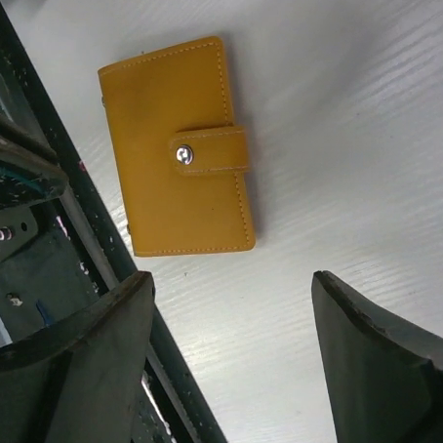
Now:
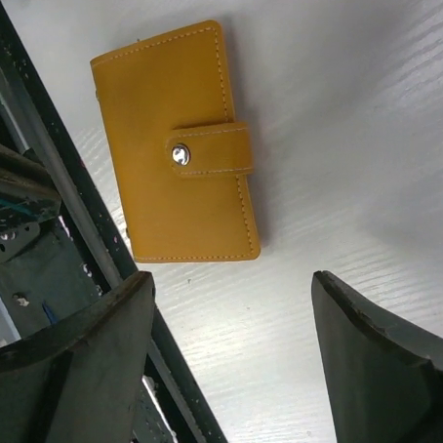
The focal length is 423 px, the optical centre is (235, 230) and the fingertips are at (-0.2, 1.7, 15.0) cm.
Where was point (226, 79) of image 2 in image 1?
[227, 88]
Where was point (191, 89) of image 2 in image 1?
[194, 96]
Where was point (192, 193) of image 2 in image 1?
[193, 190]
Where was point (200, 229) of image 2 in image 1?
[200, 223]
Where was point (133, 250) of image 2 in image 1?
[133, 245]
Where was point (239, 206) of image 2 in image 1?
[237, 201]
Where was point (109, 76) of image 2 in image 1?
[116, 84]
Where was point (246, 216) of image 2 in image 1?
[243, 210]
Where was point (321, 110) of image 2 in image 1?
[310, 116]
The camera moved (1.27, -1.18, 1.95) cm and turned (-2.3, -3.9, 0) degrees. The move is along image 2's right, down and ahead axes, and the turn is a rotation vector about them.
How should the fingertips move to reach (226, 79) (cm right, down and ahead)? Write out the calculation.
Same point in image 1: (227, 88)
Lens distortion: small
Corrected for the turn = (227, 88) rotated by (2.3, 3.9, 0) degrees = (256, 69)
Parallax in x = 256 − 226 = 30 px
Pixels from centre = 256 − 235 = 21 px
Depth = (focal length × move right − pixels from centre × move ahead) / parallax = (423 × 1.27 − 21 × 1.95) / 30 = (537.21 − 40.95) / 30 = 496.26 / 30 = 16.5 cm
Right of the camera = (x − centre x) × depth / focal length = (226 − 235) × 16.5 / 423 = -0.4 cm
Down from the camera = (y − centre y) × depth / focal length = (79 − 230) × 16.5 / 423 = -5.9 cm
From the fingertips = (right, down, depth) − fingertips = (-0.4, -5.9, 16.5) − (-0.2, 1.7, 15.0) = (-0.2, -7.6, 1.5) cm
Between the fingers? no
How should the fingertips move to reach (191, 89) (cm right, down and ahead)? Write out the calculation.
Same point in image 1: (194, 96)
Lens distortion: small
Corrected for the turn = (194, 96) rotated by (2.3, 3.9, 0) degrees = (223, 78)
Parallax in x = 223 − 191 = 32 px
Pixels from centre = 223 − 235 = -12 px
Depth = (focal length × move right − pixels from centre × move ahead) / parallax = (423 × 1.27 − (-12) × 1.95) / 32 = (537.21 − (-23.4)) / 32 = 560.61 / 32 = 17.5 cm
Right of the camera = (x − centre x) × depth / focal length = (191 − 235) × 17.5 / 423 = -1.8 cm
Down from the camera = (y − centre y) × depth / focal length = (89 − 230) × 17.5 / 423 = -5.8 cm
From the fingertips = (right, down, depth) − fingertips = (-1.8, -5.8, 17.5) − (-0.2, 1.7, 15.0) = (-1.6, -7.5, 2.5) cm
Between the fingers? no
